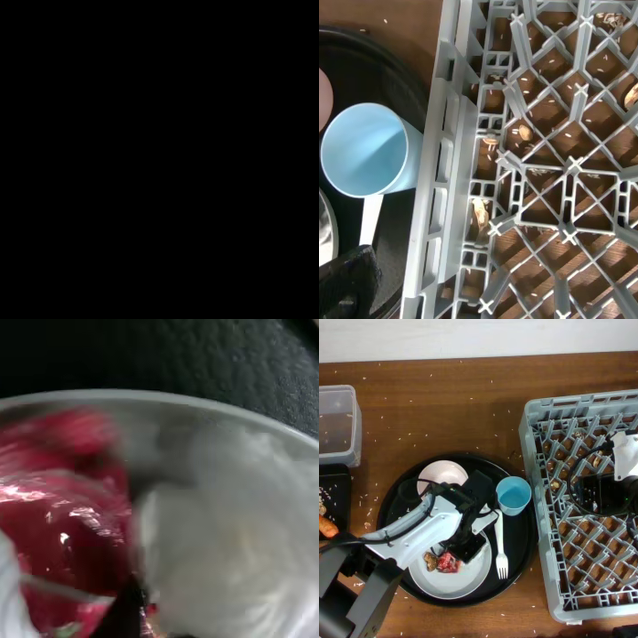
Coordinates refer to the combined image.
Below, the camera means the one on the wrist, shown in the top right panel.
Question: The gripper must shift which way to line up with the dishwasher rack at 592,173, left or right?
Answer: right

